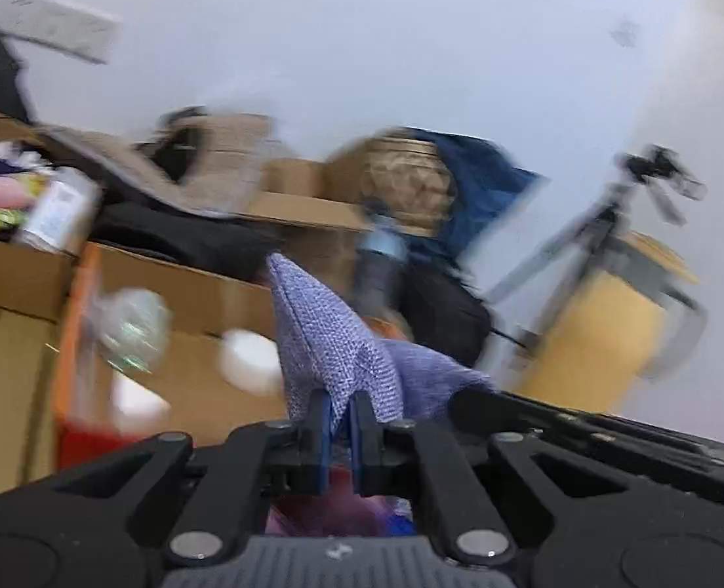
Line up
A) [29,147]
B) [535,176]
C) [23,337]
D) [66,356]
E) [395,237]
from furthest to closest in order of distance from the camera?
[535,176], [395,237], [29,147], [23,337], [66,356]

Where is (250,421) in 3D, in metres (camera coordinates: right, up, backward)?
(-0.093, -0.108, -0.395)

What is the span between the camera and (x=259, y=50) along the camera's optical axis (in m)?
0.847

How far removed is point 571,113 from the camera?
1.189 meters

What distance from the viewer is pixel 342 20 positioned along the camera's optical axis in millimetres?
871

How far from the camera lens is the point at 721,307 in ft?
4.617

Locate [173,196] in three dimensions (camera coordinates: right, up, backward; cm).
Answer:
(-21.2, 10.9, -51.6)

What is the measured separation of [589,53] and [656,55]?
13.29 inches

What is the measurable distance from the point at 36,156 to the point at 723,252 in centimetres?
195.5

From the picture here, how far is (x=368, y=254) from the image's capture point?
0.721 meters

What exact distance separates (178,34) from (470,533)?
0.950 metres

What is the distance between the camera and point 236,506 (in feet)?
0.228

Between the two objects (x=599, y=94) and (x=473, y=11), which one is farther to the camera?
(x=599, y=94)

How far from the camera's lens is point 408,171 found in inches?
36.81

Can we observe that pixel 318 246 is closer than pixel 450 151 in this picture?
Yes

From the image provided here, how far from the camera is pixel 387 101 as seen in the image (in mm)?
995

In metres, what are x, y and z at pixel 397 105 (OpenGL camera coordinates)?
(0.080, 0.409, -1.008)

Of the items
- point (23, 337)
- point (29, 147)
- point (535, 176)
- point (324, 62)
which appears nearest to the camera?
point (23, 337)

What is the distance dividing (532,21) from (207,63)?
769 mm

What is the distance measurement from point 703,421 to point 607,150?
1.000 meters

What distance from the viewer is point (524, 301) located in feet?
4.804

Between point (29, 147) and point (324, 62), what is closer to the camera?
point (29, 147)

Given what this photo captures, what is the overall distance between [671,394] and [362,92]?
1.543 meters
